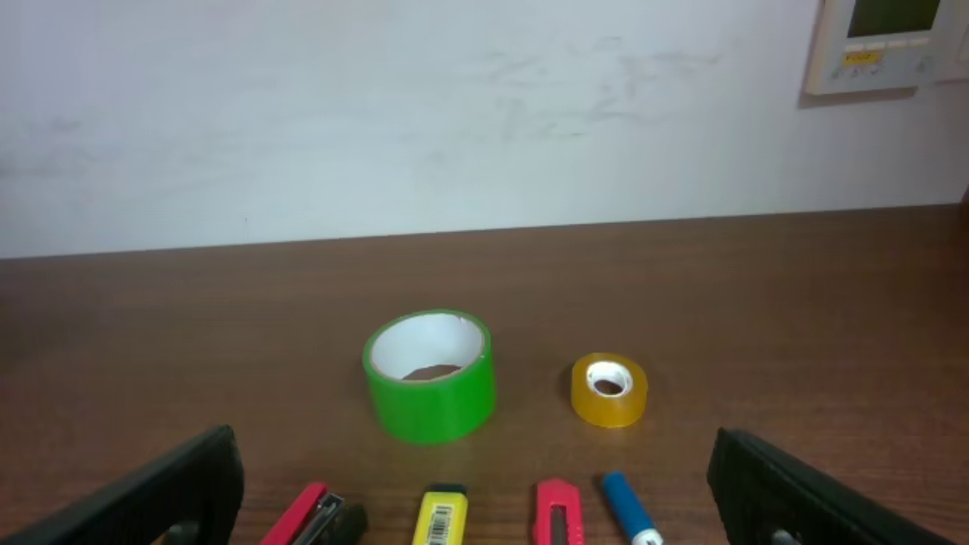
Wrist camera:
<question>Must the jaws be moved left so they line up with the yellow tape roll at pixel (610, 385)?
A) No B) Yes</question>
<answer>A) No</answer>
<question>lateral delta fingertips to the green-rimmed tape roll at pixel (432, 409)
A) 3.2 centimetres right B) 3.2 centimetres left</question>
<answer>B) 3.2 centimetres left</answer>
<question>Using the camera on my hand, how far up or down is the yellow highlighter from where I point?
A) 15.9 centimetres up B) 15.9 centimetres down</question>
<answer>B) 15.9 centimetres down</answer>
